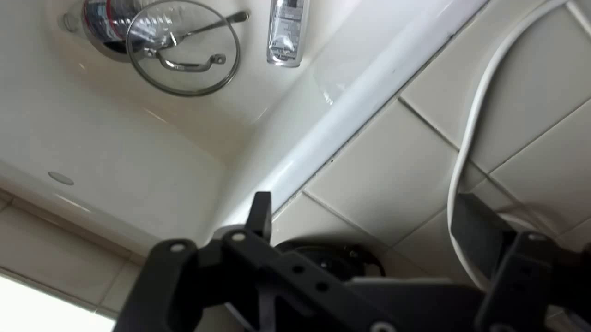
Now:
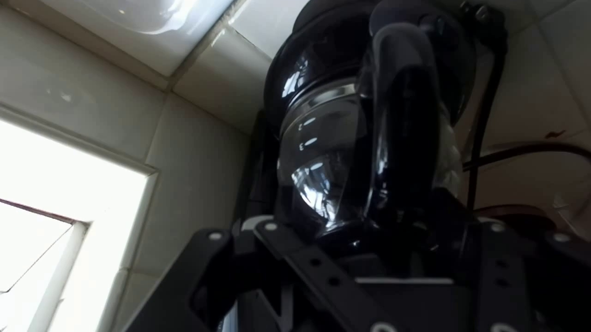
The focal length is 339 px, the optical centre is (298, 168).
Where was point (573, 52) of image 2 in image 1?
[418, 259]
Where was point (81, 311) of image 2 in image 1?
out of view
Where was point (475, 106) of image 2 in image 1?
hidden
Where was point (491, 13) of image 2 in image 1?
[358, 253]
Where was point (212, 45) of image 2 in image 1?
hidden
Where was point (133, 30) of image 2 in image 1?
hidden
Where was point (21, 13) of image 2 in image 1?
[133, 263]
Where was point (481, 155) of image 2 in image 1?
hidden
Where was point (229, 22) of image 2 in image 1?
hidden
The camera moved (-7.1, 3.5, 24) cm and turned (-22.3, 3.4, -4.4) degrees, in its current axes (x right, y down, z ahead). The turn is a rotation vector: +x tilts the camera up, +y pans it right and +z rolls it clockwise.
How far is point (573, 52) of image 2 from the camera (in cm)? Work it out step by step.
Match in image 1: (418, 259)
Lens distortion: small
Corrected for the turn = (418, 259) rotated by (22.3, -3.4, 4.4) degrees = (390, 132)
Disparity in x = 390 − 573 = -183 px
Pixels from centre = 390 − 298 = 92 px
Depth = (focal length × move right − pixels from centre × move ahead) / disparity = (339 × (-7.1) − 92 × 24) / (-183) = (-2406.9 − 2208) / (-183) = -4614.9 / (-183) = 25.2 cm
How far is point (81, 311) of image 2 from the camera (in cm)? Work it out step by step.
Match in image 1: out of view, so can't triangulate
Depth ≈ 22.5 cm
